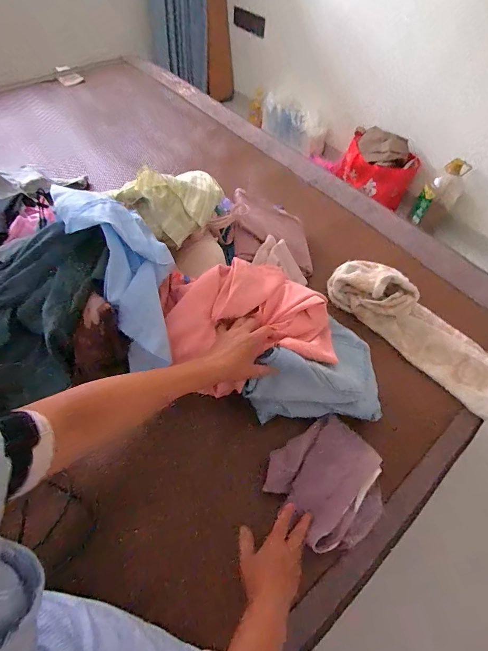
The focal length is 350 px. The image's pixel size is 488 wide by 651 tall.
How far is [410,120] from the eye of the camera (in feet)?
5.93

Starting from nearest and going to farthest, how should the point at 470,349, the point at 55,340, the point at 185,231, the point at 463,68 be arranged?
the point at 55,340
the point at 185,231
the point at 470,349
the point at 463,68

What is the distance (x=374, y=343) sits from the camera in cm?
72.3

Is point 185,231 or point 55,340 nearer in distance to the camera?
point 55,340

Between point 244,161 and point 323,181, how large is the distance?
250mm

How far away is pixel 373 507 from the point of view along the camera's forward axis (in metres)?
0.55

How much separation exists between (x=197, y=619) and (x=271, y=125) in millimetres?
2407

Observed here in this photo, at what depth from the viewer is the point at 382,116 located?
73.94 inches

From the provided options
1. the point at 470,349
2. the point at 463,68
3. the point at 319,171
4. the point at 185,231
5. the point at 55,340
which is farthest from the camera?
the point at 463,68

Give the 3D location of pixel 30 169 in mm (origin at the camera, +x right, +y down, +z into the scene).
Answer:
(-602, -439, 992)

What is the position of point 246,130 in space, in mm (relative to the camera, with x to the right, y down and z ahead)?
(9, -738, 1345)

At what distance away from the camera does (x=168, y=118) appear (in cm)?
120.3

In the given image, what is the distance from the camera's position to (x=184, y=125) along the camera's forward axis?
120.5 cm

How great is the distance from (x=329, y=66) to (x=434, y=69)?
1.725 feet

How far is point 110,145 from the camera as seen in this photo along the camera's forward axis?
1.16 metres

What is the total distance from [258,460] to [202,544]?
15.1 centimetres

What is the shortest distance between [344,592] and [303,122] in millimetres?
2200

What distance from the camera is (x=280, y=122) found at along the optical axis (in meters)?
2.18

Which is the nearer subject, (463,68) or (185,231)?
(185,231)

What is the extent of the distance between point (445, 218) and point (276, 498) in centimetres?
179.8

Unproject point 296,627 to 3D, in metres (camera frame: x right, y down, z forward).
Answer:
(0.073, 0.417, 0.483)

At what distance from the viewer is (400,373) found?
0.70 metres

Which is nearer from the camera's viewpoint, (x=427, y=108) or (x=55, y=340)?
(x=55, y=340)
